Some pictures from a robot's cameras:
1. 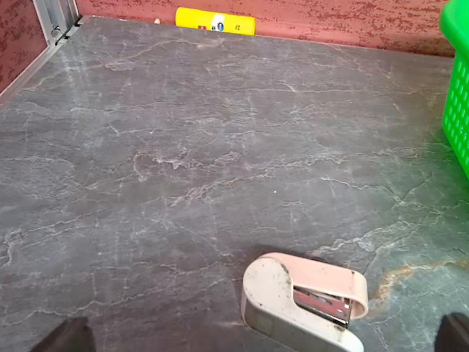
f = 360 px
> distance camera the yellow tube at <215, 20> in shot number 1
43.5 cm
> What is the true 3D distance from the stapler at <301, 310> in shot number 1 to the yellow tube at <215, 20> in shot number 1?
34.0 cm
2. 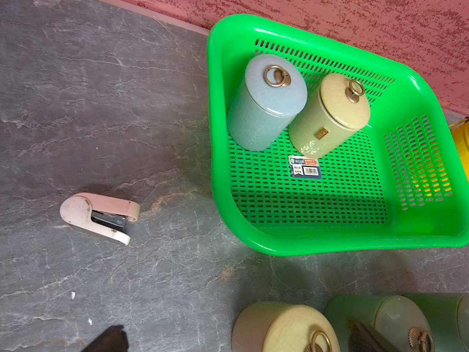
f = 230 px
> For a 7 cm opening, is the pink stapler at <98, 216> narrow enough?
yes
